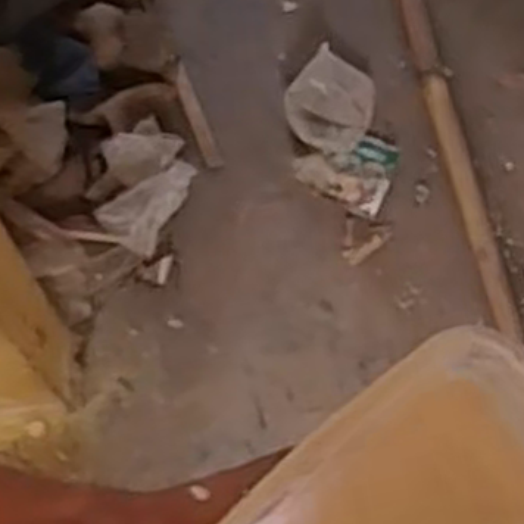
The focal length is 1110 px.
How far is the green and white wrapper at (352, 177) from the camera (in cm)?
159.9
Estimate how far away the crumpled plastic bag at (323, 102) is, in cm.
162.5
